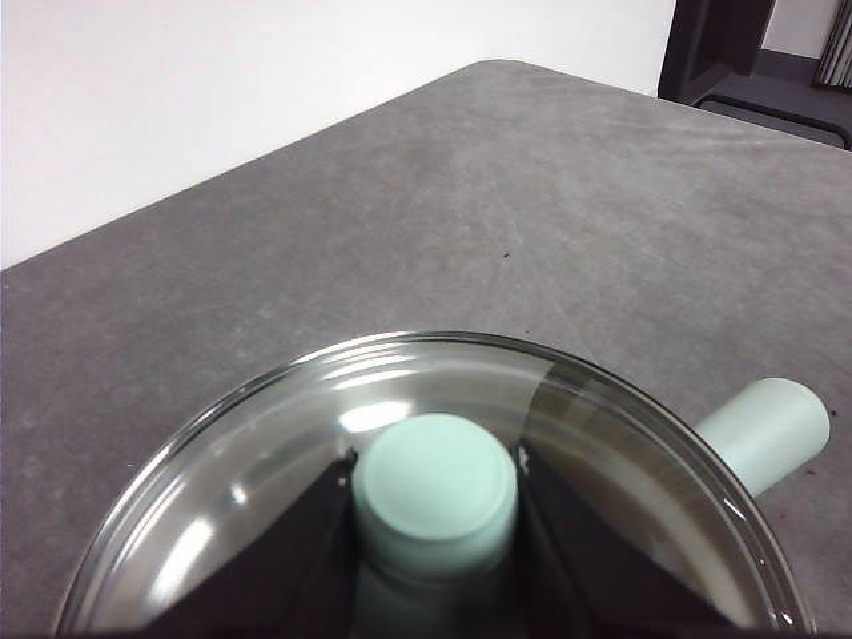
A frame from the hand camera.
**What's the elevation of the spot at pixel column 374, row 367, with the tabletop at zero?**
It's 15.9cm up.

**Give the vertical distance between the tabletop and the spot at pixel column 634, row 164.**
Its height is 0.0cm.

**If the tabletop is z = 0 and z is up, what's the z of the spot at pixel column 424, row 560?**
It's 19.7cm up.

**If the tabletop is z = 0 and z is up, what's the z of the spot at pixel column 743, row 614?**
Its height is 14.5cm.

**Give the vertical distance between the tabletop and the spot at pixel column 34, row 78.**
Its height is 12.7cm.

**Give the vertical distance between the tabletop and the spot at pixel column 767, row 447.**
It's 11.6cm up.

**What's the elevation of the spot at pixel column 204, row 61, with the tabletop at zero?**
Its height is 10.2cm.

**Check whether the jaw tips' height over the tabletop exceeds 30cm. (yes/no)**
no

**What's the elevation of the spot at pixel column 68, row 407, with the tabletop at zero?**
It's 0.0cm up.

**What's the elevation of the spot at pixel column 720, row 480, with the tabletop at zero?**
Its height is 15.8cm.

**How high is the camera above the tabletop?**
The camera is at 28.7cm.

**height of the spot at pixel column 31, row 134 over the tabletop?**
Its height is 9.0cm.

